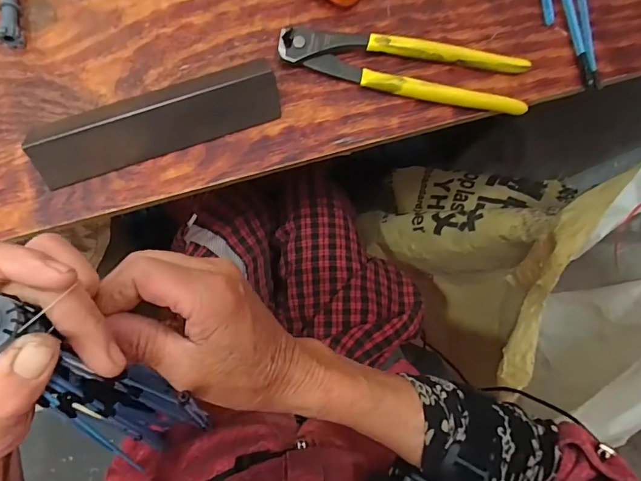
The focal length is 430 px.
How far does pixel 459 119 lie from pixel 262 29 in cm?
18.3

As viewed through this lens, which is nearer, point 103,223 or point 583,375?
point 583,375

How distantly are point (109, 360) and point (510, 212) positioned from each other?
540mm

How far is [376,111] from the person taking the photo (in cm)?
36.1

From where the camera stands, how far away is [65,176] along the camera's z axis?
0.316 m

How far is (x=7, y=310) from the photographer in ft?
0.556

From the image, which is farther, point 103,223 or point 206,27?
point 103,223

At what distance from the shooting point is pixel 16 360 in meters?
0.166

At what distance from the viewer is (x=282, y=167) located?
0.345m

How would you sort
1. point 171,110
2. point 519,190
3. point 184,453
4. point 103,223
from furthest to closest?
point 519,190 > point 103,223 > point 184,453 > point 171,110

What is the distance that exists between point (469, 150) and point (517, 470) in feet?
3.058

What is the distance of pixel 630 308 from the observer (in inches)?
21.50

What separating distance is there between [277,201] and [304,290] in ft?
0.510

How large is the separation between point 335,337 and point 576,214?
0.955ft

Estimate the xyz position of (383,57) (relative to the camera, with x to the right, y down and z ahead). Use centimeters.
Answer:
(5.3, -15.4, 36.8)

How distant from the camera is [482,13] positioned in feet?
1.277

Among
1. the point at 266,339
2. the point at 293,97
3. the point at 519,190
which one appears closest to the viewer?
the point at 266,339

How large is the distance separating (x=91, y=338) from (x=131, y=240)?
739mm

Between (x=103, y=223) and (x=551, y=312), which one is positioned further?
(x=103, y=223)

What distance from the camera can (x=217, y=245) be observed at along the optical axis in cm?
53.0

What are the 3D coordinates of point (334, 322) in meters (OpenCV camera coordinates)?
(0.016, 0.099, 0.522)

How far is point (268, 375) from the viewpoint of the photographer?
0.237 meters

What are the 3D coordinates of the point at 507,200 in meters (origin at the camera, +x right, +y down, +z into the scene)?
(0.317, -0.068, 0.761)
